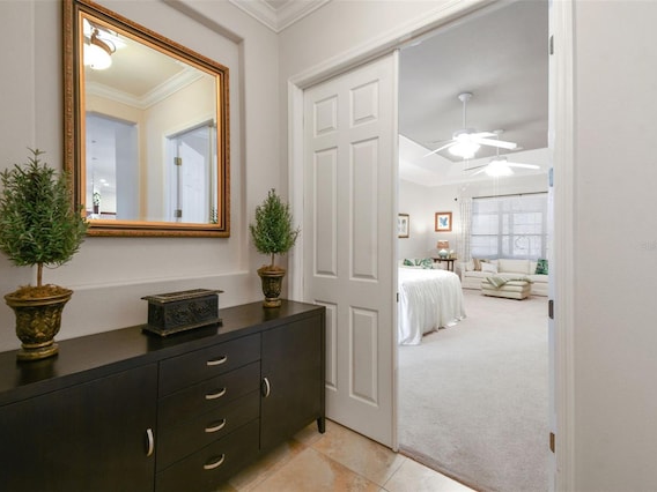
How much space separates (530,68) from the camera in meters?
3.43

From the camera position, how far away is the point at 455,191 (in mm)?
8716

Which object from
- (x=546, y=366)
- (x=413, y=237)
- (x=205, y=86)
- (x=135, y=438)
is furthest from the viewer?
(x=413, y=237)

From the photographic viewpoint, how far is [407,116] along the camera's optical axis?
4.75 meters

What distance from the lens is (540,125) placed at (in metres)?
5.30

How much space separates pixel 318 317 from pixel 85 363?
4.06ft

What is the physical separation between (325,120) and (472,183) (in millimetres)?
7312

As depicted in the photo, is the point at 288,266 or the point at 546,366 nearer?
the point at 288,266

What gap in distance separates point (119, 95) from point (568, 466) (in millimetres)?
2664

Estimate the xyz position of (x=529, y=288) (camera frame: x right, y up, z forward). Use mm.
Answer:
(4350, -922, 7093)

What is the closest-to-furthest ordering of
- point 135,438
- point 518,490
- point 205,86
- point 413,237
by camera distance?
1. point 135,438
2. point 518,490
3. point 205,86
4. point 413,237

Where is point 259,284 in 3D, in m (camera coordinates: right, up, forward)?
(-0.51, -0.28, 2.28)

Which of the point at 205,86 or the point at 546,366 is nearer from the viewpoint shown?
the point at 205,86

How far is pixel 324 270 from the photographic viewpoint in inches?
88.8

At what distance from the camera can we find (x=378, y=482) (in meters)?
1.67

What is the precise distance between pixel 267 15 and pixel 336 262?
190 cm

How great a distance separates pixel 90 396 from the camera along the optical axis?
40.7 inches

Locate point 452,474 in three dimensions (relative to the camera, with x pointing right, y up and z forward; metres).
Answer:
(0.67, -1.25, 1.75)

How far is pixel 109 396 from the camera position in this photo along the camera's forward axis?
108 cm

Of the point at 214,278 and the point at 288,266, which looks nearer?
the point at 214,278

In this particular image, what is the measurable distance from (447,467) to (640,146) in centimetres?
178

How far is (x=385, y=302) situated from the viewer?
1.97 metres

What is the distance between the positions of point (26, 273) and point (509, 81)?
4.59 m
